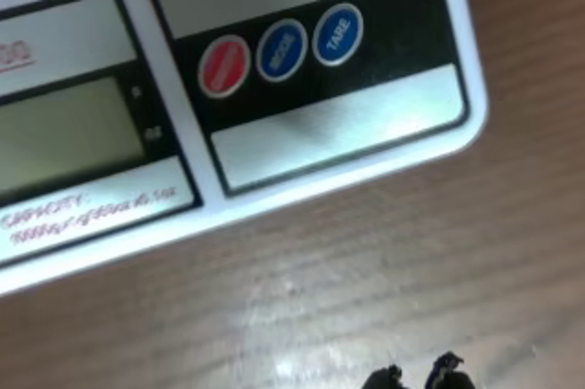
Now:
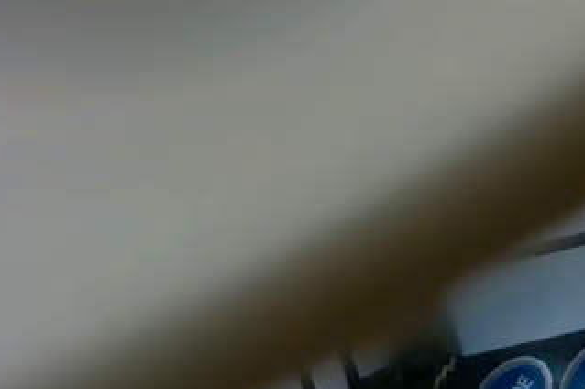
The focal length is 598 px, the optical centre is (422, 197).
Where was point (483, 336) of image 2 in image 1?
[256, 5]
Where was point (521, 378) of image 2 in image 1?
[286, 35]
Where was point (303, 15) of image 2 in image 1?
out of view
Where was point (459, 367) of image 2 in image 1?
on the gripper
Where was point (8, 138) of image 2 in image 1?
out of view
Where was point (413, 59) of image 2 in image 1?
out of view
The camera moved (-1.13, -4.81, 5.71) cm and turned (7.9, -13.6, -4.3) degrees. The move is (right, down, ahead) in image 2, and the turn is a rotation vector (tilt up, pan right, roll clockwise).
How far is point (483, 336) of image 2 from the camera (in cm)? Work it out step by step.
In image 1: (256, 5)
Lens distortion: small
With the camera's turn undone = (256, 5) rotated by (-7.9, 13.6, 4.3) degrees = (416, 92)
Parallax in y = 92 - 336 = -244 px
Pixels from centre = 92 - 197 = -105 px
Depth = (focal length · move down - pixels from centre · move ahead) / parallax = (598 · (-4.81) - (-105) · 5.71) / (-244) = (-2876.38 - (-599.55)) / (-244) = -2276.83 / (-244) = 9.3 cm
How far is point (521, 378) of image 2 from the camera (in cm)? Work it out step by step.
In image 1: (286, 35)
Lens distortion: small
With the camera's turn undone = (286, 35) rotated by (-7.9, 13.6, 4.3) degrees = (441, 120)
Parallax in y = 120 - 378 = -258 px
Pixels from centre = 120 - 197 = -77 px
Depth = (focal length · move down - pixels from centre · move ahead) / parallax = (598 · (-4.81) - (-77) · 5.71) / (-258) = (-2876.38 - (-439.67)) / (-258) = -2436.71 / (-258) = 9.4 cm
